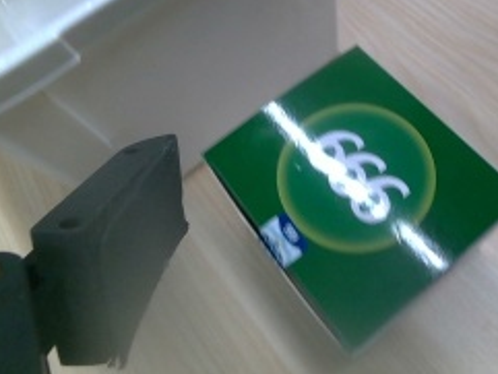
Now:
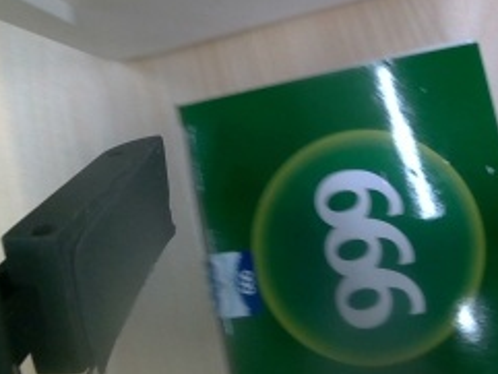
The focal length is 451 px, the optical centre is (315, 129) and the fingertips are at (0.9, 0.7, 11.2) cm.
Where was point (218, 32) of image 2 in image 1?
[199, 153]
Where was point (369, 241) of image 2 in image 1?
[355, 169]
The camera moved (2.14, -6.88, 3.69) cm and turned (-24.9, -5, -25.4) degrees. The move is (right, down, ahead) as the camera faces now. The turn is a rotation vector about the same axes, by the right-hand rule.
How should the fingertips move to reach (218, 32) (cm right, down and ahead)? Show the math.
In image 1: (199, 153)
Lens distortion: small
Corrected for the turn = (199, 153) rotated by (24.9, 5, 25.4) degrees = (277, -93)
Shift in y = -93 − 32 = -125 px
Pixels from centre = -93 − 129 = -222 px
Depth = (focal length × move down − pixels from centre × move ahead) / shift = (451 × (-6.88) − (-222) × 3.69) / (-125) = (-3102.88 − (-819.18)) / (-125) = -2283.7 / (-125) = 18.3 cm
Right of the camera = (x − centre x) × depth / focal length = (218 − 315) × 18.3 / 451 = -3.9 cm
Down from the camera = (y − centre y) × depth / focal length = (32 − 129) × 18.3 / 451 = -3.9 cm
From the fingertips = (right, down, depth) − fingertips = (-3.9, -3.9, 18.3) − (0.9, 0.7, 11.2) = (-4.8, -4.6, 7.1) cm
Between the fingers? no
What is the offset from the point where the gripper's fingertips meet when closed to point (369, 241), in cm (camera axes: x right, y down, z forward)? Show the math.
In image 1: (355, 169)
Lens distortion: small
Corrected for the turn = (355, 169) rotated by (24.9, 5, 25.4) degrees = (420, -4)
Shift in y = -4 − 241 = -245 px
Pixels from centre = -4 − 129 = -133 px
Depth = (focal length × move down − pixels from centre × move ahead) / shift = (451 × (-6.88) − (-133) × 3.69) / (-245) = (-3102.88 − (-490.77)) / (-245) = -2612.11 / (-245) = 10.7 cm
Right of the camera = (x − centre x) × depth / focal length = (369 − 315) × 10.7 / 451 = 1.3 cm
Down from the camera = (y − centre y) × depth / focal length = (241 − 129) × 10.7 / 451 = 2.7 cm
From the fingertips = (right, down, depth) − fingertips = (1.3, 2.7, 10.7) − (0.9, 0.7, 11.2) = (0.4, 2.0, -0.5) cm
Between the fingers? maybe
